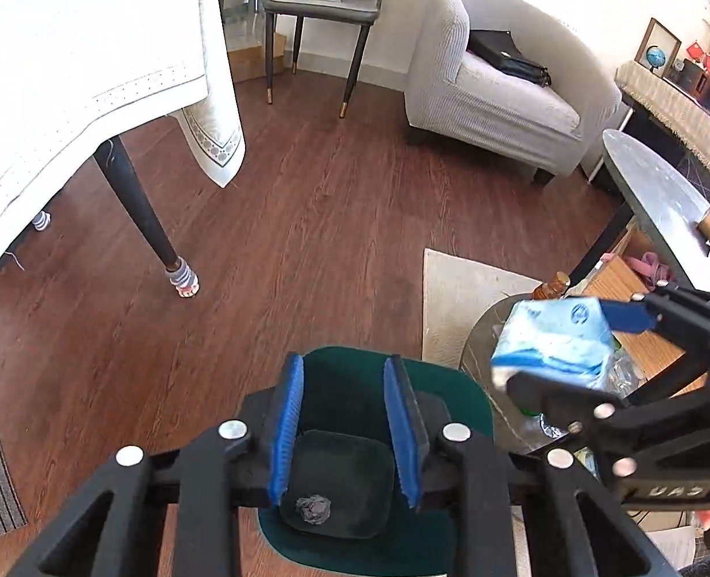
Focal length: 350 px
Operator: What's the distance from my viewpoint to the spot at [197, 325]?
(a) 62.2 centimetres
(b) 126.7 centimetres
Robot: a
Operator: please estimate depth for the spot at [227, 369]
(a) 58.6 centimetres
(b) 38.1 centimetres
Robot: a
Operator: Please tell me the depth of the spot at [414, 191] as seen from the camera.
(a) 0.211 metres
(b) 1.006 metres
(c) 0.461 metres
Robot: b
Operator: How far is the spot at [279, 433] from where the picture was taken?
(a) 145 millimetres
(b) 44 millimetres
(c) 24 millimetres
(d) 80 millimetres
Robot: d
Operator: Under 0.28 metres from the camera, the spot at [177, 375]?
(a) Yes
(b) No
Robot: b
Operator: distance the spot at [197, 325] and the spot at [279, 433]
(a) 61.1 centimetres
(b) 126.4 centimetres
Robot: a
